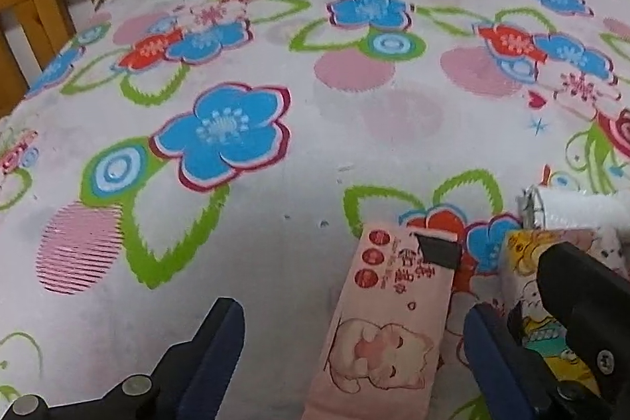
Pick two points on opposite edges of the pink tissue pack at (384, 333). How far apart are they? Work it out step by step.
Physical span: about 3.8 cm
Opposite edges: (332, 320), (439, 348)
Apparent span = sqrt((439 - 332)^2 + (348 - 320)^2) = 111 px
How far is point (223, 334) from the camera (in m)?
0.100
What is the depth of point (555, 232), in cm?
14.3
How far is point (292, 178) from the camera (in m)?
0.197
